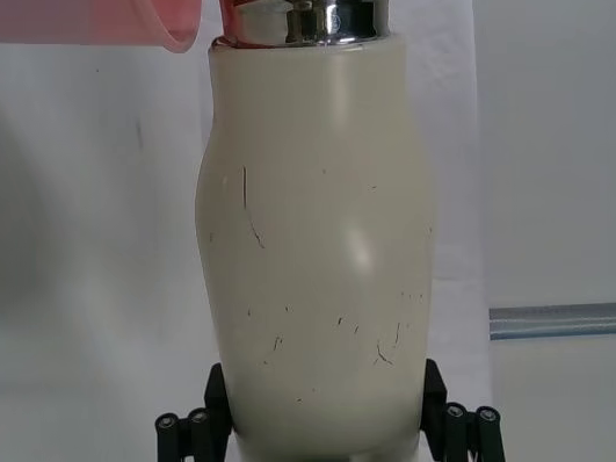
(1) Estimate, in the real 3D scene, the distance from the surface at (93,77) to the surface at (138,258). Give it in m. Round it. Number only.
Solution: 0.11
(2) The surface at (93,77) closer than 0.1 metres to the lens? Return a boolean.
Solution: false
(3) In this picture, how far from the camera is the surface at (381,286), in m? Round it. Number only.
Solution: 0.12
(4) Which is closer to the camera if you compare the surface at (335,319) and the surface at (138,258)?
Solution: surface at (335,319)
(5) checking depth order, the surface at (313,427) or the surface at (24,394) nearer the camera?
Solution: surface at (313,427)
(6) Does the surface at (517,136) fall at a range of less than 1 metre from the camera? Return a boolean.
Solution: true
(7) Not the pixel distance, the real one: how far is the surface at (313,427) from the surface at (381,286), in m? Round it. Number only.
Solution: 0.05
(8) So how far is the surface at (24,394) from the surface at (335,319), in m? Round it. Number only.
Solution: 0.13
